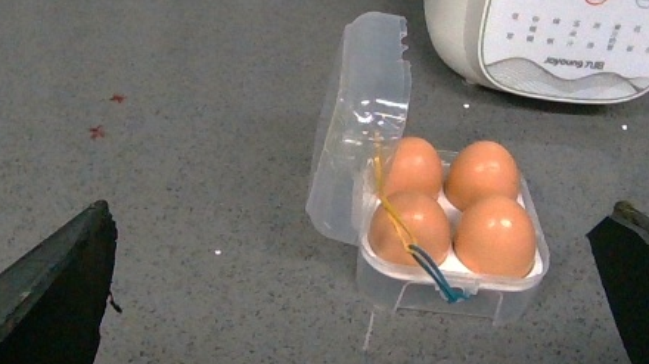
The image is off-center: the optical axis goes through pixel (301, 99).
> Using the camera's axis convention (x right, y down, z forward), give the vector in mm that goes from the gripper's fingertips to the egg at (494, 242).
(86, 48, 186)
